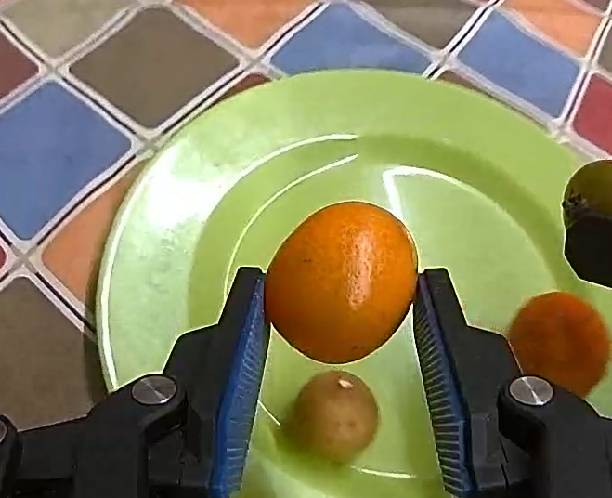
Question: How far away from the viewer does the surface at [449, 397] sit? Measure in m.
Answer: About 0.087 metres.

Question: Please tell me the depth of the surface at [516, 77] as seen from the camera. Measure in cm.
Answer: It's about 30.3 centimetres away.

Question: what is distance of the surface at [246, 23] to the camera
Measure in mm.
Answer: It's about 298 millimetres away.

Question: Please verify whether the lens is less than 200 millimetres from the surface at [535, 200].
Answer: No

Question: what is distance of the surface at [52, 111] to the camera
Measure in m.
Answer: Depth: 0.250 metres.

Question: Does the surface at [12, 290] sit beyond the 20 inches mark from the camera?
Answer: No

